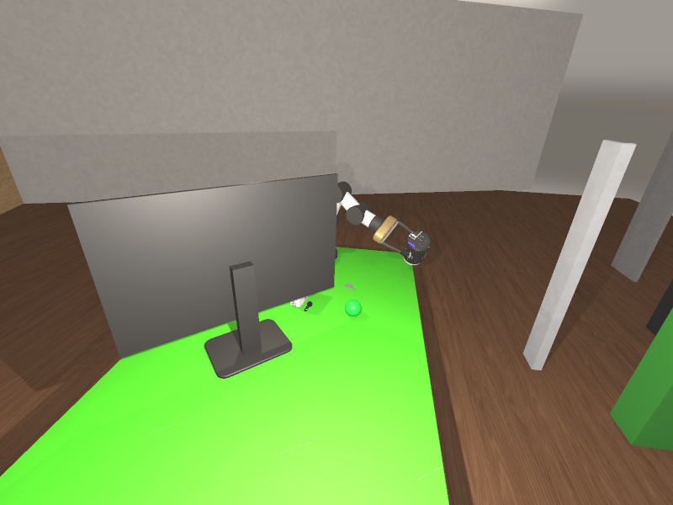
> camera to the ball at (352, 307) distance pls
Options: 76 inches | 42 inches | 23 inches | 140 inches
42 inches
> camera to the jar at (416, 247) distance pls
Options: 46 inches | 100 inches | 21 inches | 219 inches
46 inches
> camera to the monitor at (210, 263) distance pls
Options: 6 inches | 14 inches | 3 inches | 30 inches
30 inches
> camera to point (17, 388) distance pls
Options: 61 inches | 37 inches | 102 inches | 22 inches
61 inches
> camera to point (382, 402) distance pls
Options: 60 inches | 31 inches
31 inches
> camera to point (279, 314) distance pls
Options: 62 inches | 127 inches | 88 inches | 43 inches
43 inches
